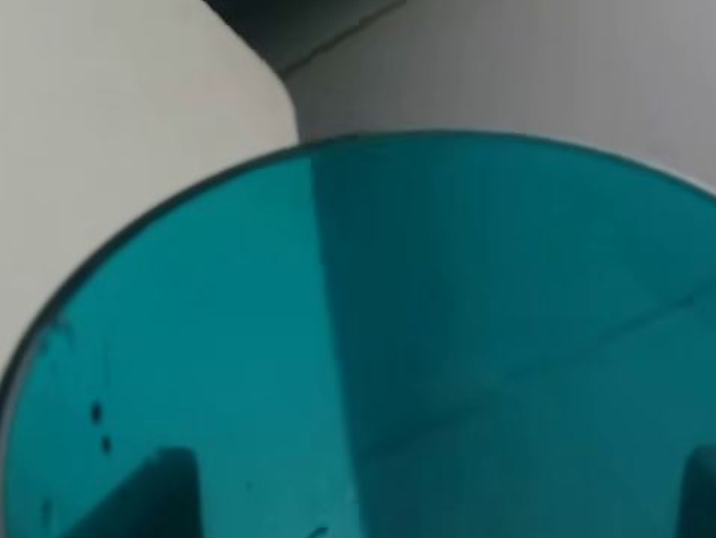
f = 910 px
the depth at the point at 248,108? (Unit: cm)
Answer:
58.8 centimetres.
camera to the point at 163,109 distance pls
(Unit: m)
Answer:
0.483 metres.
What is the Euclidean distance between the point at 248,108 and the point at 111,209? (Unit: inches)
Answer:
8.1 inches.
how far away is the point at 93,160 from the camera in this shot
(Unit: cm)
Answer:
40.5 centimetres.
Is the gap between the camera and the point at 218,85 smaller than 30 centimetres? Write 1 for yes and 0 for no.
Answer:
0
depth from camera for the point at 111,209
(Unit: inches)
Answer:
15.7 inches.
